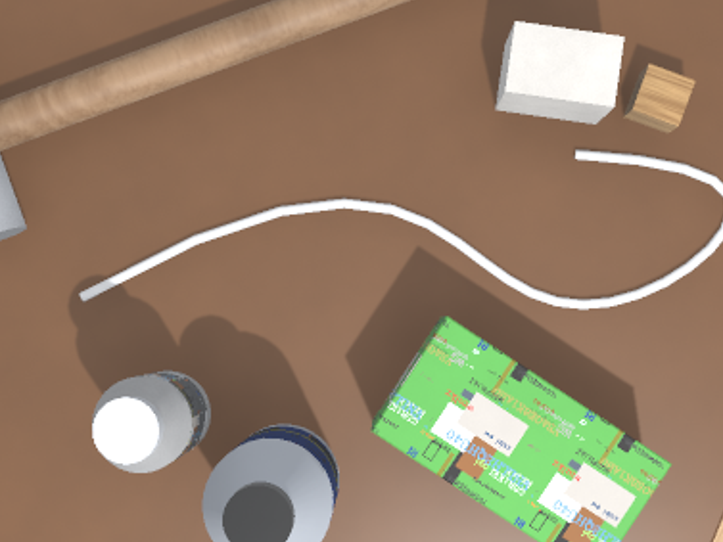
Compared with the hammer near (x=177, y=60), is point (x=284, y=527) farther from the camera?
no
How far does the camera sit from the box near (x=520, y=447) in m?
0.629m
distance camera point (x=605, y=158)
[m]
0.703m
How far does the camera sit from the bottle near (x=271, y=498) in m?
0.556m
What's the length of the vector from the bottle near (x=271, y=498) to the hammer near (x=177, y=60) in m?
0.252m
